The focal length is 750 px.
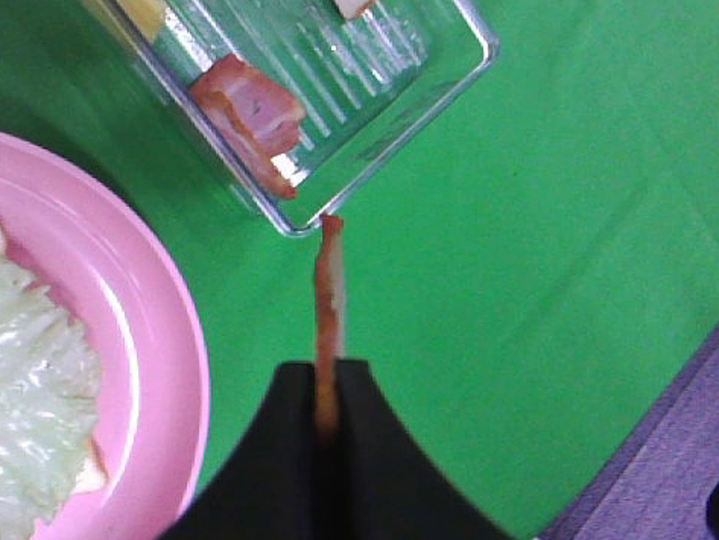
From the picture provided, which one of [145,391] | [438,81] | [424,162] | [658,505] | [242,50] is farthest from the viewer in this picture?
[658,505]

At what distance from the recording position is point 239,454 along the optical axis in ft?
0.294

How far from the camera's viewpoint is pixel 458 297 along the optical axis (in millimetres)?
390

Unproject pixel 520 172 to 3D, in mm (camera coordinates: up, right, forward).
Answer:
(53, 86, 407)

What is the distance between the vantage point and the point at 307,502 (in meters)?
0.083

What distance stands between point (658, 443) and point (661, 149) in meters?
1.178

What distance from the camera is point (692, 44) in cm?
46.8

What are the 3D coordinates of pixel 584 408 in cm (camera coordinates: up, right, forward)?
(-7.6, 12.5, 43.4)

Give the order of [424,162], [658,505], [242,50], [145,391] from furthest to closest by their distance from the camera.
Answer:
[658,505]
[424,162]
[242,50]
[145,391]

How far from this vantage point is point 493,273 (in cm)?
40.0

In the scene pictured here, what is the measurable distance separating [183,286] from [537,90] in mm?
231

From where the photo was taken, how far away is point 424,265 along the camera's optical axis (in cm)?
37.9

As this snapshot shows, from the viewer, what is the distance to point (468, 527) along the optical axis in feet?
0.249

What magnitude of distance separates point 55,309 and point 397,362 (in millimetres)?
168

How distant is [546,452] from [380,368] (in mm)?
116

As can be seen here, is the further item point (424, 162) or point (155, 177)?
point (424, 162)

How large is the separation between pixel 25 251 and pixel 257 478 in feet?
0.722

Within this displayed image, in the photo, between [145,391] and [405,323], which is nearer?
[145,391]

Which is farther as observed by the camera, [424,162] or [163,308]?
[424,162]

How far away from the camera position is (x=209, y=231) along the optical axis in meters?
0.323

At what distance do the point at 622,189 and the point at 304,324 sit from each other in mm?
214

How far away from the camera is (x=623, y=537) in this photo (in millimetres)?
1459

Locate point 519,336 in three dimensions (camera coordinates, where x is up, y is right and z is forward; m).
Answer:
(-0.035, 0.085, 0.410)
